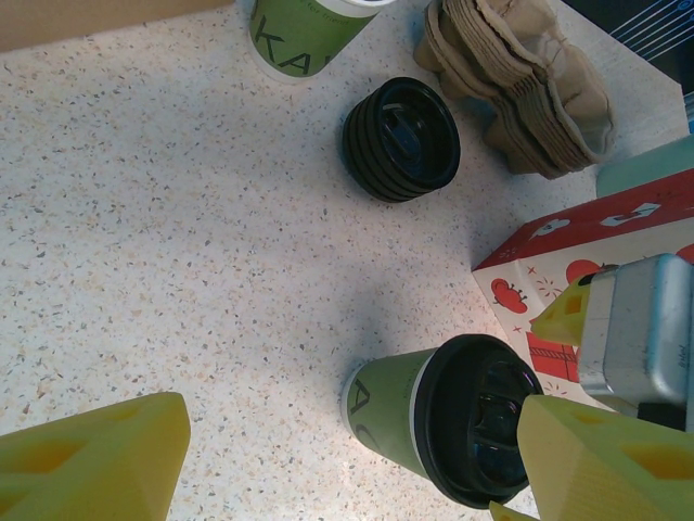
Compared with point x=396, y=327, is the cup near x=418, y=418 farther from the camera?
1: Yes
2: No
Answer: 2
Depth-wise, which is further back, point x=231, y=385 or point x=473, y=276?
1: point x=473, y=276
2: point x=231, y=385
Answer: 1
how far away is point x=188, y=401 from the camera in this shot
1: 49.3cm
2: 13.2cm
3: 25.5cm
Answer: 3
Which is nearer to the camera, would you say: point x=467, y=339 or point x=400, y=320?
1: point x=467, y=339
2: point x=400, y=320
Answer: 1
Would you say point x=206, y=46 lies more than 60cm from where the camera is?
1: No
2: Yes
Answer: 1
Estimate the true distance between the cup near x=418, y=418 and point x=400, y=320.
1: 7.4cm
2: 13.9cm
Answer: 2
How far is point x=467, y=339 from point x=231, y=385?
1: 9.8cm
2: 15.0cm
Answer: 2
